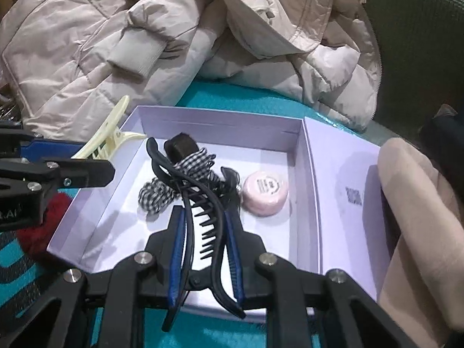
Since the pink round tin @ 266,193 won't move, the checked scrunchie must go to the right in the image to meet it.
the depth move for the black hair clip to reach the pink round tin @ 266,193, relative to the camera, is farther
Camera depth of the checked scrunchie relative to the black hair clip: farther.
